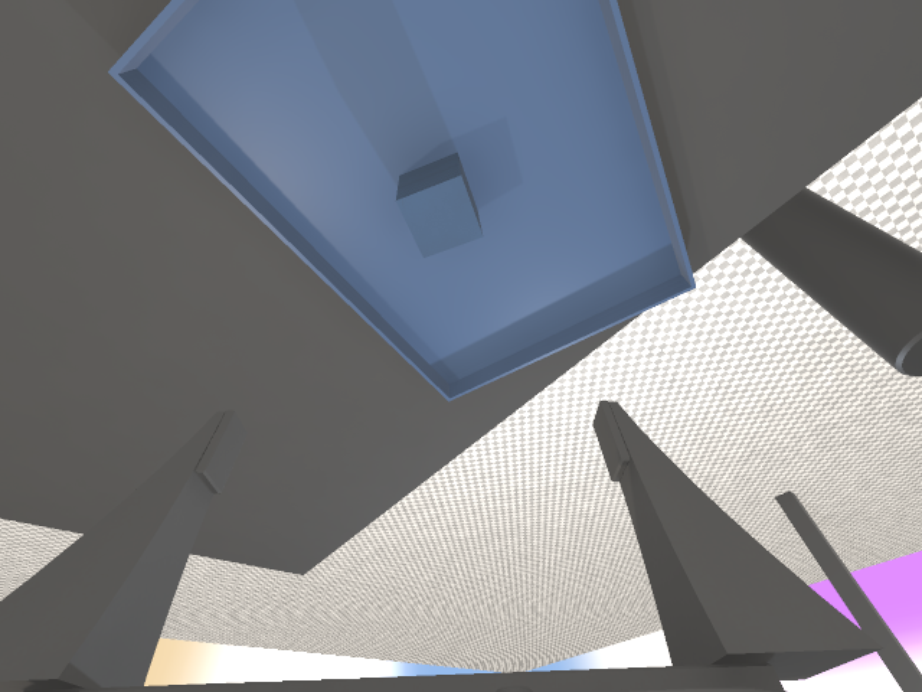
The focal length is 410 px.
Guess how far the tray at (404, 105) is from the lens. Answer in centimetres. Just the number.
Answer: 23.4
How far is the cube at (438, 206) displaced sideways from the gripper fingers (centimetres)?
Answer: right by 0.3
For the next grasp on the point at (301, 98), shift left or shift right?
Answer: left
Going 30 cm along the direction the fingers point: short of the point at (402, 286) still?
Answer: no
What distance lies between the point at (121, 18) and the tips of the gripper (centimetres)? Just the number.
Answer: 25.6
Which side would I find the tray at (404, 105) on relative to my fingers, left or right?
Answer: left
